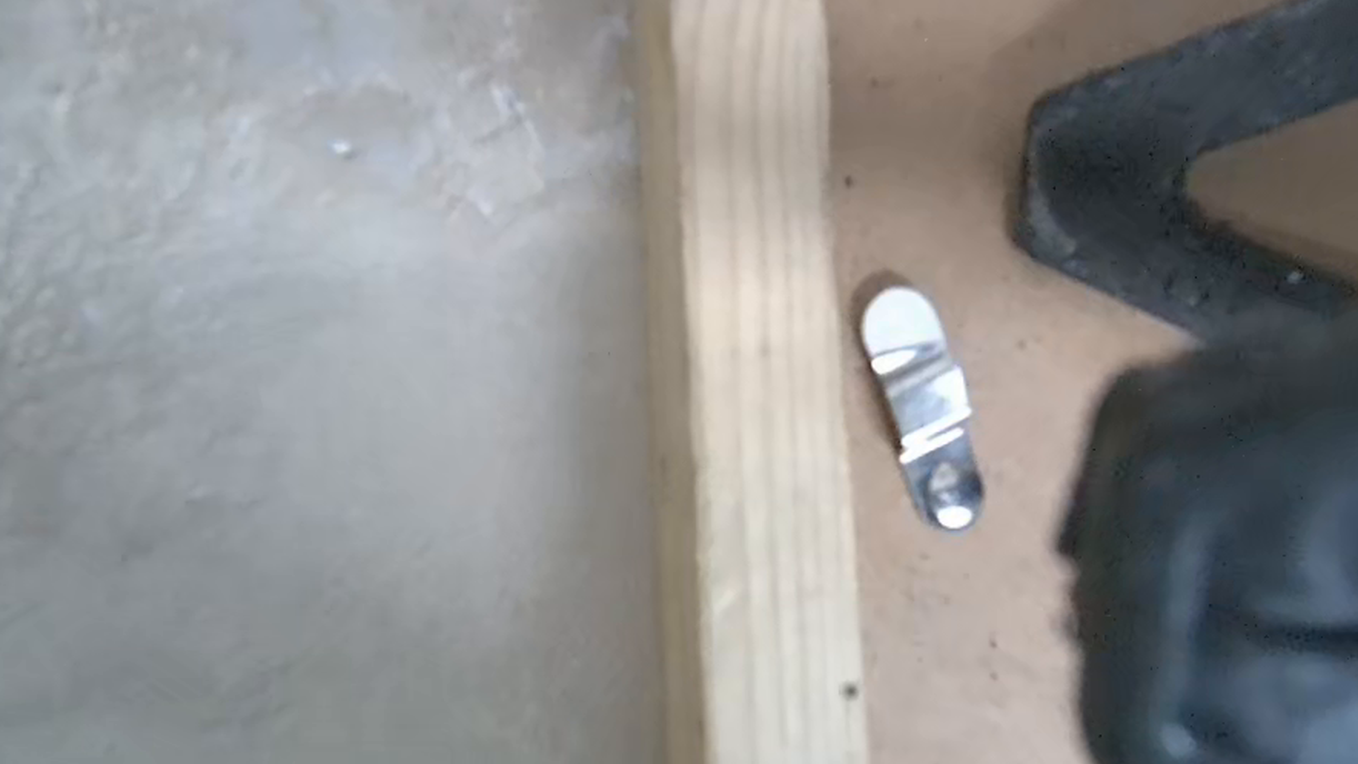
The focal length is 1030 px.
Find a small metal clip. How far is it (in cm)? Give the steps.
Location: (922, 408)
Endpoints: (888, 283), (966, 528)
Size in the image = sqrt((966 - 888)**2 + (528 - 283)**2) = 257 px
Physical size ~ 2.6 cm
Distance from the camera = focal length * physical size / size in the image = 1030 * 2.6 / 257 = 10.4 cm
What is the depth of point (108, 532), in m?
0.093
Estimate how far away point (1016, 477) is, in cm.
11.2
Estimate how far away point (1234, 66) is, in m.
0.101
